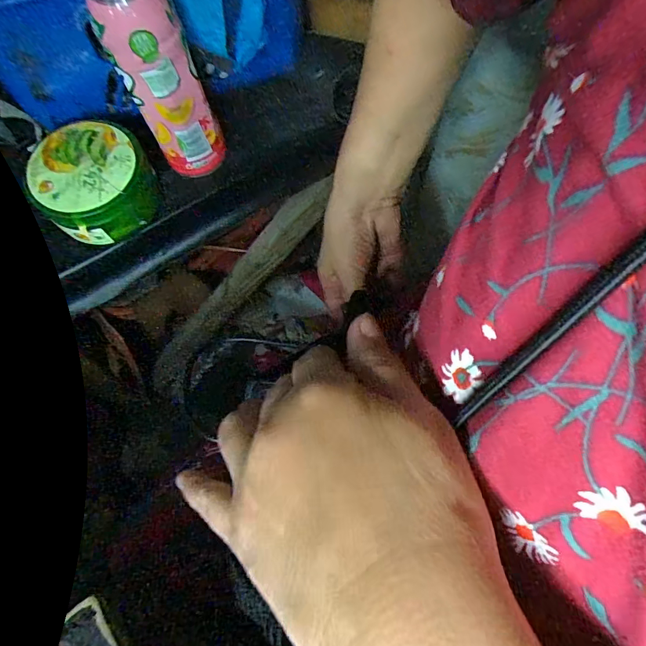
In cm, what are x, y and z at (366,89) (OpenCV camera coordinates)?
(3.1, -16.4, 31.1)

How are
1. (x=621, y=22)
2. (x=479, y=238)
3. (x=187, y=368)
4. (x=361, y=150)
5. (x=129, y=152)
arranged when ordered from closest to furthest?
(x=621, y=22) → (x=479, y=238) → (x=361, y=150) → (x=129, y=152) → (x=187, y=368)

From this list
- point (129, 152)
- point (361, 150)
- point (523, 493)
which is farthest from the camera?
point (129, 152)

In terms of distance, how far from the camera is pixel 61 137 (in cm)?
40.3

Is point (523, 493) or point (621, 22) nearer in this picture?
point (621, 22)

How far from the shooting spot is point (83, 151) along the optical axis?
396 mm

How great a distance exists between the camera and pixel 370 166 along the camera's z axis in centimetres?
32.5

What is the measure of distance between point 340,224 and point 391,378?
0.682 ft

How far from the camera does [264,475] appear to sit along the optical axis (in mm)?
141

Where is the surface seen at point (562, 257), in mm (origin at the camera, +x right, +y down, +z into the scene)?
(65, -18, 121)

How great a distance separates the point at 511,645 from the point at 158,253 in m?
0.445

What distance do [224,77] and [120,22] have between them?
0.482ft

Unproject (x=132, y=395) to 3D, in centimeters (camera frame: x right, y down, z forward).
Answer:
(-41.2, 15.7, 95.7)

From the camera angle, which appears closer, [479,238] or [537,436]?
[537,436]

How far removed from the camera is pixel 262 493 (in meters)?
0.140

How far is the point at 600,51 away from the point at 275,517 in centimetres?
15.5

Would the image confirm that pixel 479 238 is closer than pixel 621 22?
No

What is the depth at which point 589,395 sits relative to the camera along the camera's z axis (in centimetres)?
11.5

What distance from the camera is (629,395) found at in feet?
0.358

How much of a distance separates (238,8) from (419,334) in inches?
13.11

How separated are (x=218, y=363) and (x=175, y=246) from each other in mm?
577

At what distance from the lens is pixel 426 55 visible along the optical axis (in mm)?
286

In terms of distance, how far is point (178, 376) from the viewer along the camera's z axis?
0.981 metres
